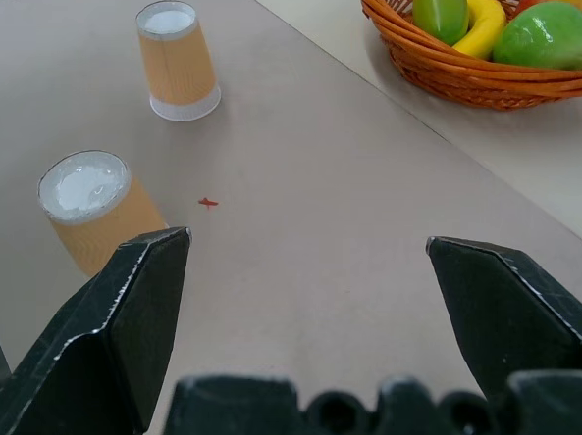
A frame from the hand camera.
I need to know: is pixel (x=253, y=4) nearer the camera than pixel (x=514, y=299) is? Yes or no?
No
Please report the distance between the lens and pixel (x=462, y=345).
Roughly 8.8 cm
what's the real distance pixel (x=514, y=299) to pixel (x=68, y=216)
Roughly 22.1 cm
